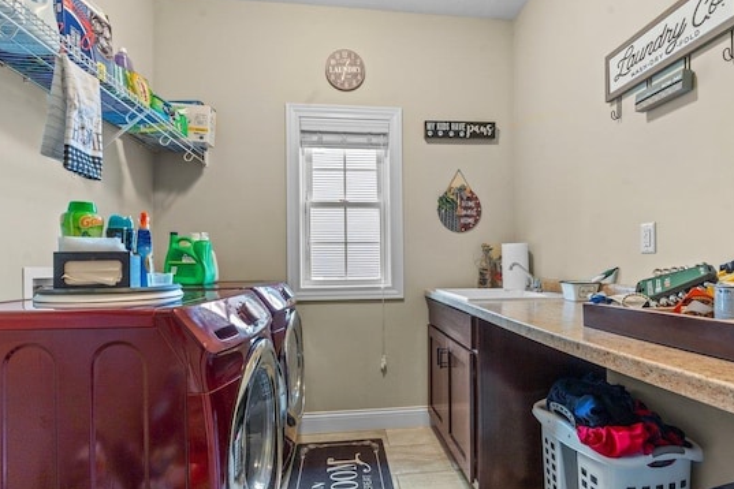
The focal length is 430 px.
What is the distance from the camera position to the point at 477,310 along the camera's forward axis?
5.73ft

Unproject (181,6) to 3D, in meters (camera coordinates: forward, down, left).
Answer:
(2.75, -1.45, 1.12)

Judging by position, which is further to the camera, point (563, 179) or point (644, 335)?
point (563, 179)

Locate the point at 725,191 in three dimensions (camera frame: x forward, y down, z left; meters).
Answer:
(1.29, -0.17, -1.13)

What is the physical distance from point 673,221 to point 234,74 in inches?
98.9

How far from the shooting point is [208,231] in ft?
8.95

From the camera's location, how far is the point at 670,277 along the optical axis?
3.70 ft

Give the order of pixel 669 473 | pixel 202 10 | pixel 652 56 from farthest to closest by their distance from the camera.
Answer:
1. pixel 202 10
2. pixel 652 56
3. pixel 669 473

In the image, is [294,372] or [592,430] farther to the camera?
[294,372]

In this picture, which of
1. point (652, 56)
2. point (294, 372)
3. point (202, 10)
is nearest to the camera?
point (652, 56)

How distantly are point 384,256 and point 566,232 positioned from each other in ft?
3.69

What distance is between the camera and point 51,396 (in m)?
0.94

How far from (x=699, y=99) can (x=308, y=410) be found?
99.6 inches

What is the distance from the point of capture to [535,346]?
181 centimetres

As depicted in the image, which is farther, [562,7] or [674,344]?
[562,7]

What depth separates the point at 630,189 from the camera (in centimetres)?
173

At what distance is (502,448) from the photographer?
1.78 m

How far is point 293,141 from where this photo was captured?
278cm

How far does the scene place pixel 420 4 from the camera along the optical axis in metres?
2.78

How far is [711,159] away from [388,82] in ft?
6.40

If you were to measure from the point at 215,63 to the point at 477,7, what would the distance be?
171 centimetres

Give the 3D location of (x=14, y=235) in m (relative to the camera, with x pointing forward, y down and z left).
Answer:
(1.52, -0.03, 1.19)

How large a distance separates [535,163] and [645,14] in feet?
3.39
